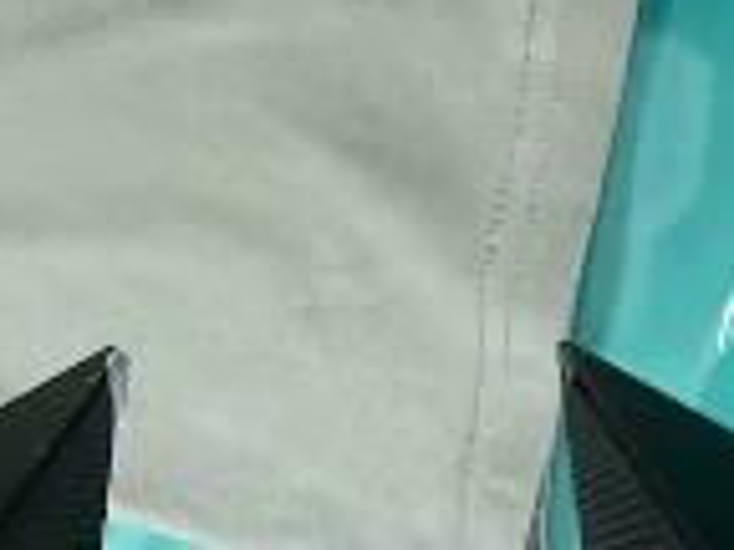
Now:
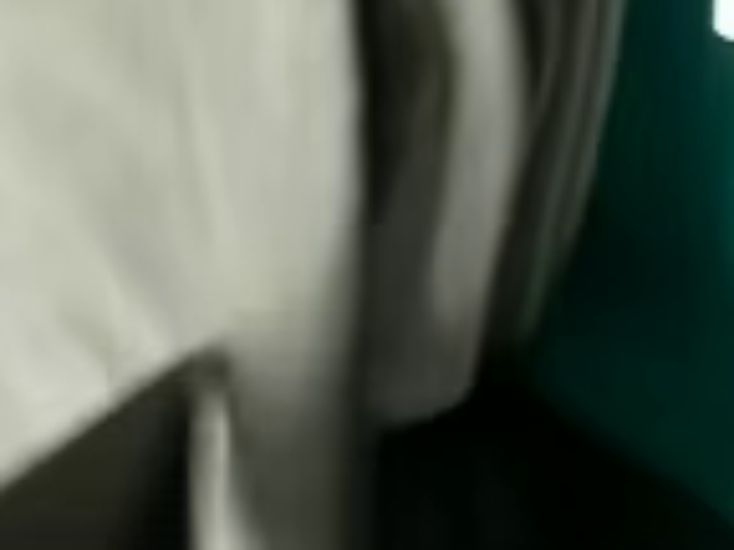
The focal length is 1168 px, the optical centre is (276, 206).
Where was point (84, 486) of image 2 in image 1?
on the gripper
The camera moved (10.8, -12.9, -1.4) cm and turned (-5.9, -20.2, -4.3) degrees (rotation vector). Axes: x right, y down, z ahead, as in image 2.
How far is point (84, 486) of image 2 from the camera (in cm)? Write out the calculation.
Match in image 1: it moves with the camera, so can't triangulate
Depth by eye: about 11.9 cm
